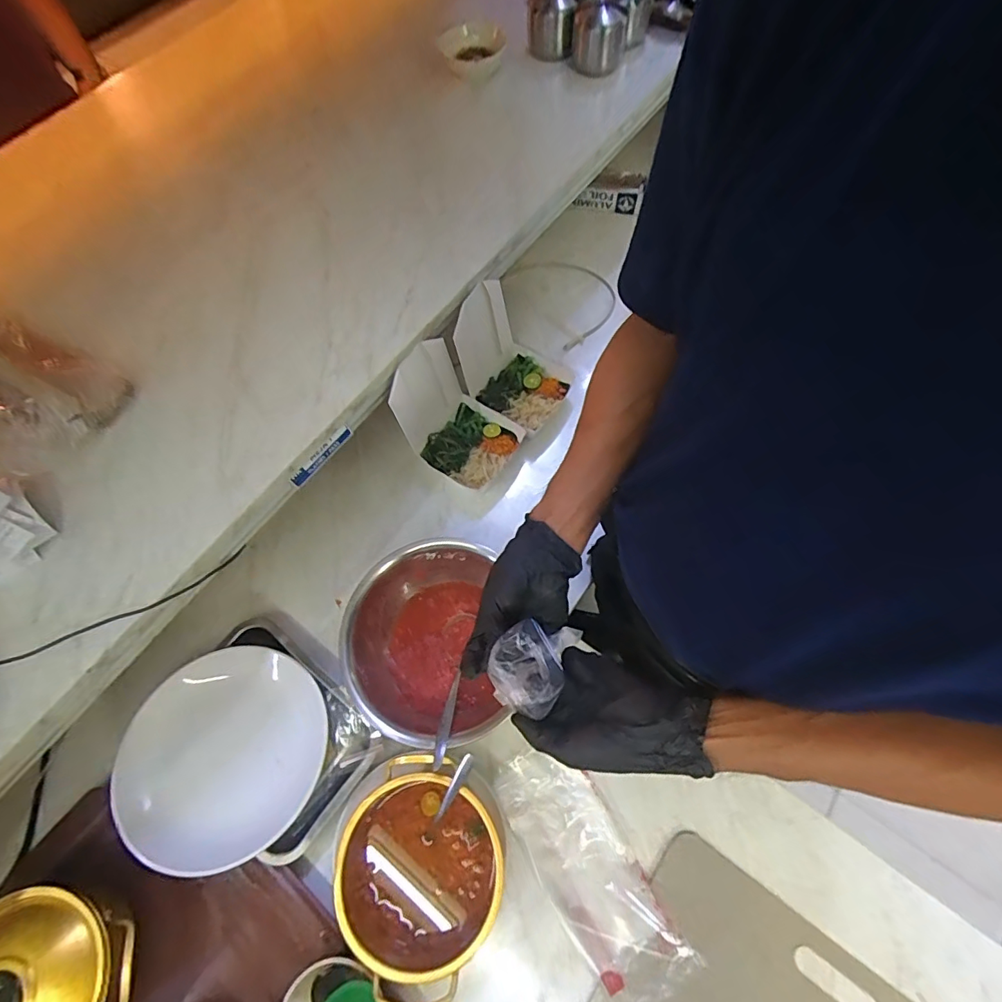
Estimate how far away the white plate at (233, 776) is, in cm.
58.7
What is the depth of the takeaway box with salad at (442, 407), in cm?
70.6
